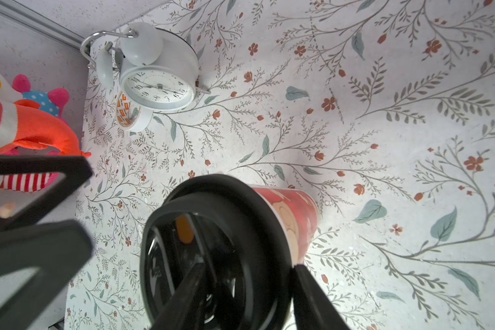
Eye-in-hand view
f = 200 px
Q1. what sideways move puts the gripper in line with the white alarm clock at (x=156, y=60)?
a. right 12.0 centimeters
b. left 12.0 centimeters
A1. b.

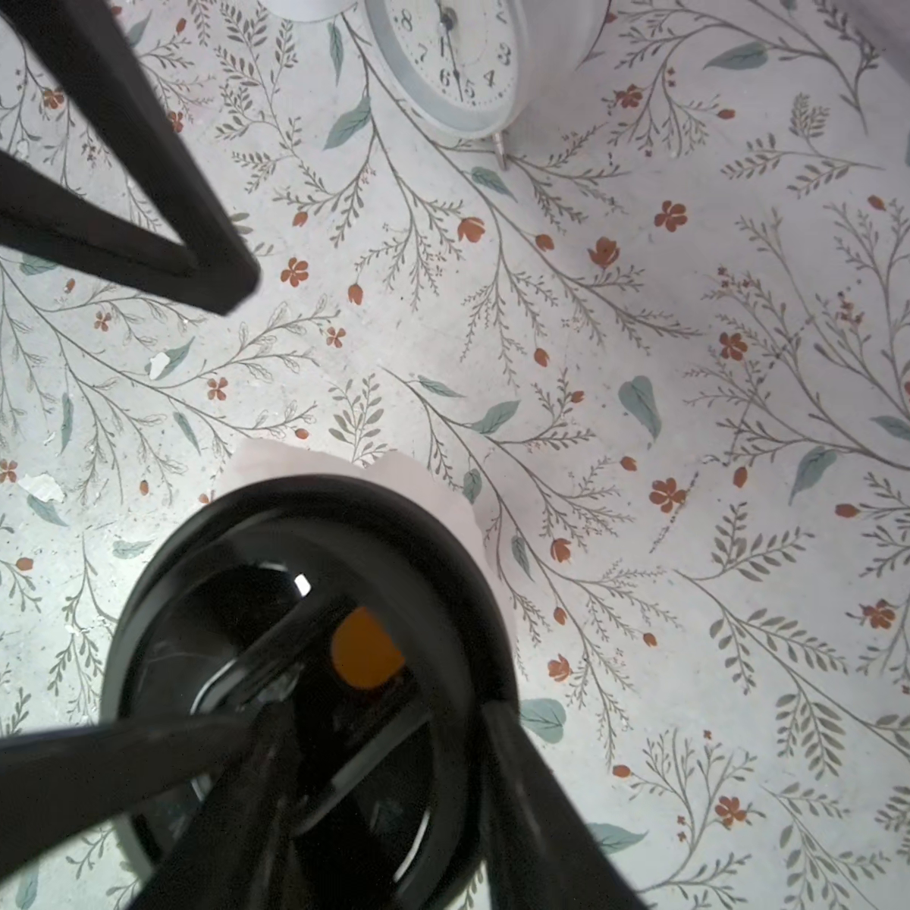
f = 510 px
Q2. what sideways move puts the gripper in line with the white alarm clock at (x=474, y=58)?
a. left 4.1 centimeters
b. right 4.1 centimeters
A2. b.

